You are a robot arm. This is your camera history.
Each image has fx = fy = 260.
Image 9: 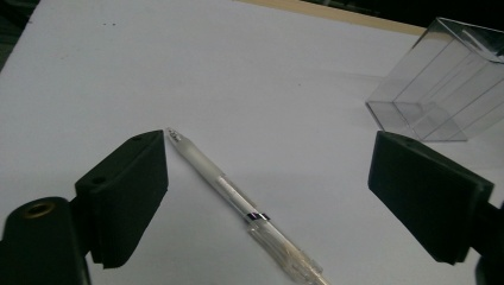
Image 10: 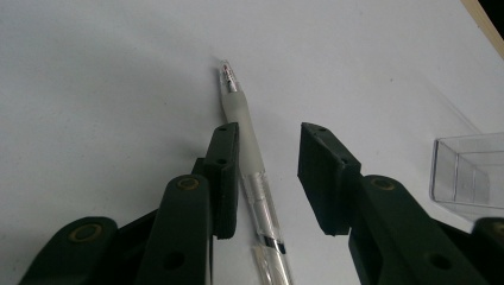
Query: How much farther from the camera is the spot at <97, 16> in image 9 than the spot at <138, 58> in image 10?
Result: 14.6 centimeters.
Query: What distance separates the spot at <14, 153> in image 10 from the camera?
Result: 8.5 centimeters.
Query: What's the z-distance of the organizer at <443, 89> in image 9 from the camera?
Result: 22.9 centimeters.
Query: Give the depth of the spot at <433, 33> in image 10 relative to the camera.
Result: 25.3 centimeters.
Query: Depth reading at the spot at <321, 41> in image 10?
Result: 16.7 centimeters.
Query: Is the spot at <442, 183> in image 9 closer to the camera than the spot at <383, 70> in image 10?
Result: Yes.
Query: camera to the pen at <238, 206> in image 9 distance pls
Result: 17.0 centimeters.
